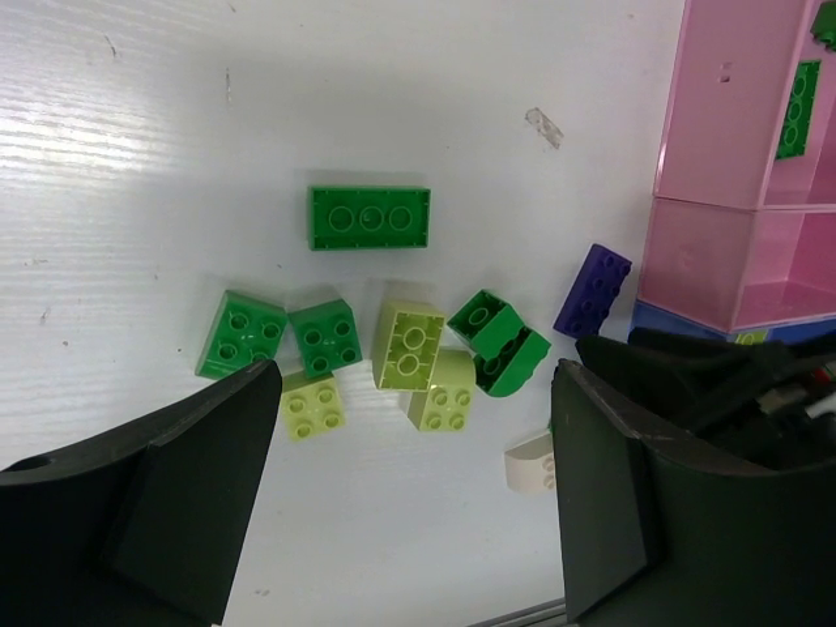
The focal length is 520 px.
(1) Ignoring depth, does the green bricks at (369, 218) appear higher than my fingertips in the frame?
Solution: Yep.
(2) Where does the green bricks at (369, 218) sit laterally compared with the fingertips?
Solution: Left by 0.8 inches.
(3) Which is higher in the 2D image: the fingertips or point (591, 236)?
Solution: Point (591, 236).
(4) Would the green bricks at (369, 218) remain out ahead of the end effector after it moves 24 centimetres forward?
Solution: Nope.
